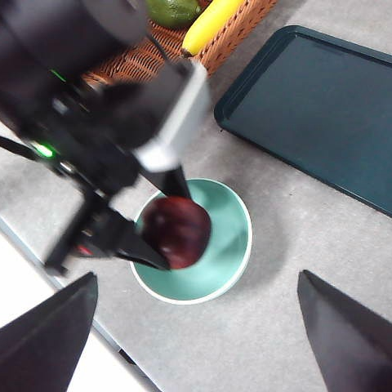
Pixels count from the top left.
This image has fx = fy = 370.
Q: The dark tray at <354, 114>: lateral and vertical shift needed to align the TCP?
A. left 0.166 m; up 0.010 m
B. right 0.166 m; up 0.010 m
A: B
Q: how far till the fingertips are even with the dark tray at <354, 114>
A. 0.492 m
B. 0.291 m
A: B
